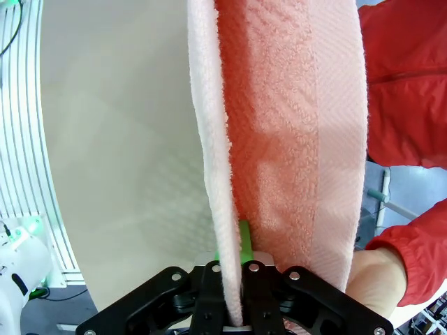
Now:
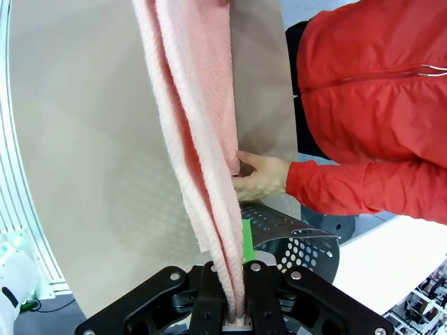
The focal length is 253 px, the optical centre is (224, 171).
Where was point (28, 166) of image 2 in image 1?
[52, 151]
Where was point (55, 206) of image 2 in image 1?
[78, 196]
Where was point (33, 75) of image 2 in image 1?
[65, 56]
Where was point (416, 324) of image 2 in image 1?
out of view
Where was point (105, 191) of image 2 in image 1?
[133, 185]
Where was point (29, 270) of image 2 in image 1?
[42, 257]
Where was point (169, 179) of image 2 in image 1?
[203, 178]
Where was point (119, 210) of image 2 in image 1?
[146, 206]
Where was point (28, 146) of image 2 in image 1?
[55, 130]
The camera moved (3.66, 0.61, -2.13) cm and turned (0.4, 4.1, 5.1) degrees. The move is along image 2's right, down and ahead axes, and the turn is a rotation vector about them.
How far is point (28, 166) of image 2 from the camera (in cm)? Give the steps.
In image 1: (52, 151)
Lens distortion: too large to triangulate
Estimated depth ≈ 40.1 cm
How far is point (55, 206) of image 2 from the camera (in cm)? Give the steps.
In image 1: (78, 196)
Lens distortion: too large to triangulate
Estimated depth ≈ 43.6 cm
